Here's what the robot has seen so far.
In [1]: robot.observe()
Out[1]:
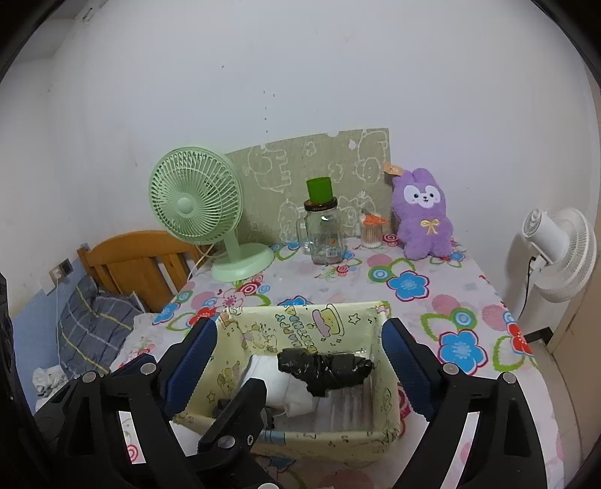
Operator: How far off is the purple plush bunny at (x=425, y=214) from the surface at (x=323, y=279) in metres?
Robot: 0.263
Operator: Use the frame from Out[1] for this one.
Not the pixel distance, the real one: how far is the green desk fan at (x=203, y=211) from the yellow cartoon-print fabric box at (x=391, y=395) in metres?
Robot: 0.416
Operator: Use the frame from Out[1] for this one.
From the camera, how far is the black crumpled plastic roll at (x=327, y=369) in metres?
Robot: 0.225
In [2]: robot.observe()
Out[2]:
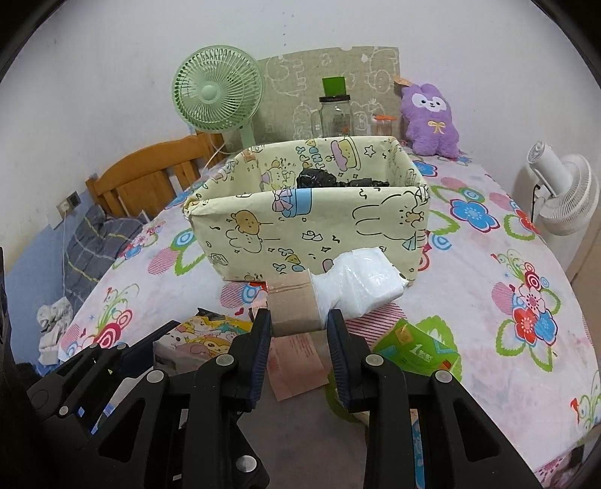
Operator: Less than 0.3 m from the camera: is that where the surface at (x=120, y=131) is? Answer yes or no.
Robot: no
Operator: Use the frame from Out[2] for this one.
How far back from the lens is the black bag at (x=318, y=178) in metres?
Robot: 0.232
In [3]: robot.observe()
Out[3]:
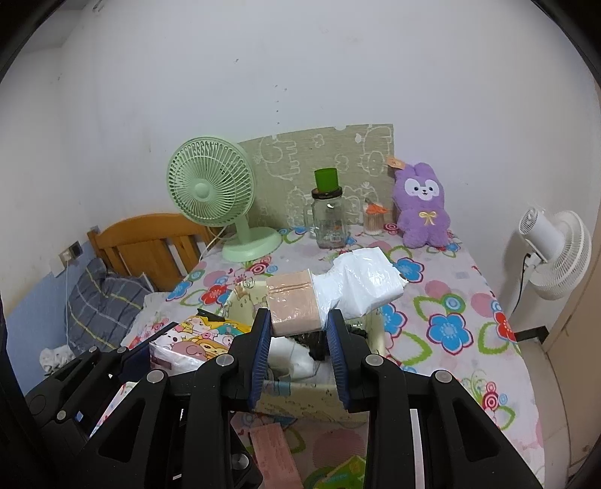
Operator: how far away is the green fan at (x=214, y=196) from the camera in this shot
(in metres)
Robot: 0.450
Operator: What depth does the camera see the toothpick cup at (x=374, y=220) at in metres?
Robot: 0.562
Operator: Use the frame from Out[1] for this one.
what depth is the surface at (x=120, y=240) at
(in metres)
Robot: 0.751
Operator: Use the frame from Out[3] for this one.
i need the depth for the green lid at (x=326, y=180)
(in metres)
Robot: 0.488
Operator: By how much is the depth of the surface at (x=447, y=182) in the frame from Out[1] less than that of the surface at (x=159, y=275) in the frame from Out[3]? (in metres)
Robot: 0.427
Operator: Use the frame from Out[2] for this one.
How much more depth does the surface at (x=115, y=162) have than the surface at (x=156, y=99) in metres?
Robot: 0.199
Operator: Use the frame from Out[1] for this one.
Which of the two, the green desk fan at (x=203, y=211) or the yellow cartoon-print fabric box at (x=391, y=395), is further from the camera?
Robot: green desk fan
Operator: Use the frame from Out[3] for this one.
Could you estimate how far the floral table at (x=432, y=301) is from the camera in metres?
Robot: 0.352
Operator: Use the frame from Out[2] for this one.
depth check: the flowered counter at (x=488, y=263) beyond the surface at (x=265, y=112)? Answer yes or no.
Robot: no
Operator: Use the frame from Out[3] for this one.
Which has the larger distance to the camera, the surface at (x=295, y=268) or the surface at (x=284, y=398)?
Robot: surface at (x=295, y=268)
